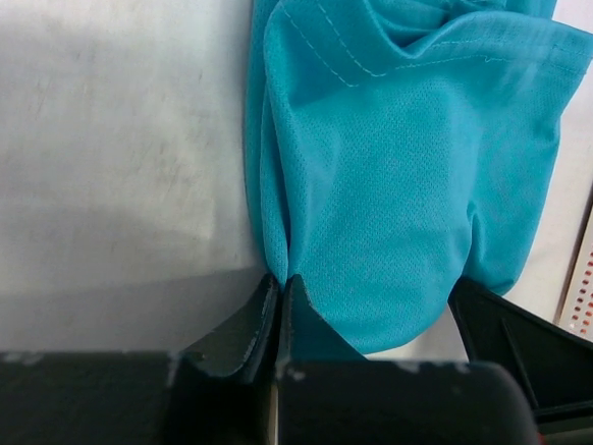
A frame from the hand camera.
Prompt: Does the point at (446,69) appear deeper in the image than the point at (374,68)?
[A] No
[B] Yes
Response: B

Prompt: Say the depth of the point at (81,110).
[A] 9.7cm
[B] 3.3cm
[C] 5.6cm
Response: A

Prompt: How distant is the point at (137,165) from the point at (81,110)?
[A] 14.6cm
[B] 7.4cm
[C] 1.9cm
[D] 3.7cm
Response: C

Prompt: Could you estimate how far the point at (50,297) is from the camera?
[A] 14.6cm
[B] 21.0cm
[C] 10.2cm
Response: C

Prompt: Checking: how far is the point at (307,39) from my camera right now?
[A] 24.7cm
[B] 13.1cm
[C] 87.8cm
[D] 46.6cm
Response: B

